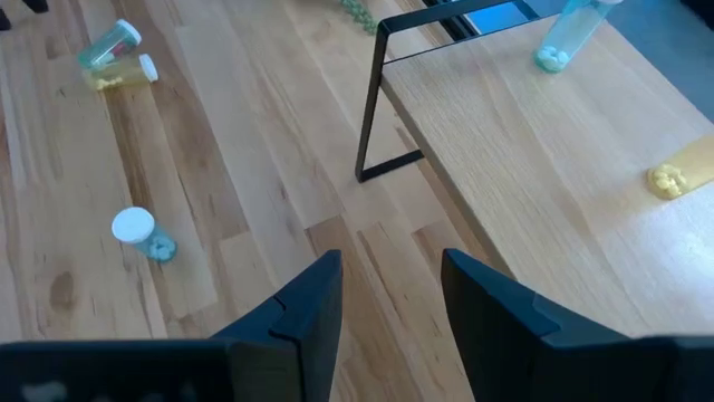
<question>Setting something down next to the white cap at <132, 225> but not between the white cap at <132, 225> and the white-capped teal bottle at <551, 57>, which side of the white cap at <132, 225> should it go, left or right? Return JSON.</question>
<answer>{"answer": "left"}</answer>
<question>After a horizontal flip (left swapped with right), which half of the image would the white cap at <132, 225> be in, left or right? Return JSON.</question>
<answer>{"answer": "right"}</answer>
